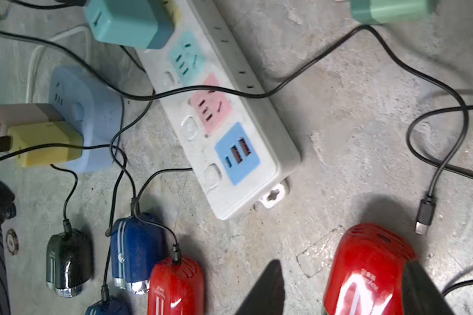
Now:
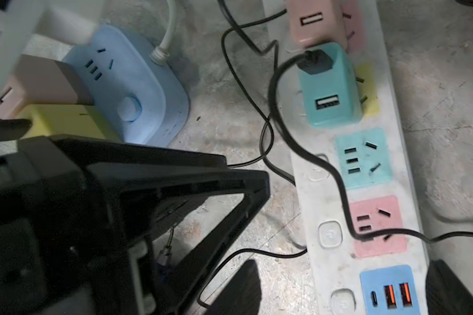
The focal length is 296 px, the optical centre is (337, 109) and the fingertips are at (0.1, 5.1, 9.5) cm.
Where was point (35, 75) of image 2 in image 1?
[13, 110]
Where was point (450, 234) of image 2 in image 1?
[282, 84]
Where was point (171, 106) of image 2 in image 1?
[100, 98]
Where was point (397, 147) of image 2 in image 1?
[200, 35]
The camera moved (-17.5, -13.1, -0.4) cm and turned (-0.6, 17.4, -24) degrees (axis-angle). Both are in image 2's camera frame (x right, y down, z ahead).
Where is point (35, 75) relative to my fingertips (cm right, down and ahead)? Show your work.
In image 1: (13, 110)
Lens distortion: small
Corrected for the turn = (13, 110) rotated by (0.6, -17.4, 24) degrees = (-242, -127)
Parallax in x = -242 - 35 = -277 px
Pixels from centre = -242 - 337 = -579 px
Depth = (focal length · move right - pixels from centre · move ahead) / parallax = (296 · (-17.5) - (-579) · (-0.4)) / (-277) = (-5180 - 231.6) / (-277) = -5411.6 / (-277) = 19.5 cm
Right of the camera ≈ -20.0 cm
Down from the camera ≈ -2.1 cm
From the fingertips = (right, down, depth) - fingertips = (-20.0, -2.1, 19.5) - (0.1, 5.1, 9.5) = (-20.1, -7.2, 10.0) cm
Is that point where the fingertips would close? no
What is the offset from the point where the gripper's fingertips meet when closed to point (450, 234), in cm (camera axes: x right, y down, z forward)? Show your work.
In image 1: (282, 84)
Lens distortion: small
Corrected for the turn = (282, 84) rotated by (0.6, -17.4, 24) degrees = (201, 36)
Parallax in x = 201 - 450 = -249 px
Pixels from centre = 201 - 337 = -136 px
Depth = (focal length · move right - pixels from centre · move ahead) / parallax = (296 · (-17.5) - (-136) · (-0.4)) / (-249) = (-5180 - 54.4) / (-249) = -5234.4 / (-249) = 21.0 cm
Right of the camera ≈ 8.0 cm
Down from the camera ≈ 8.3 cm
From the fingertips = (right, down, depth) - fingertips = (8.0, 8.3, 21.0) - (0.1, 5.1, 9.5) = (7.9, 3.2, 11.5) cm
Is that point where the fingertips would close? no
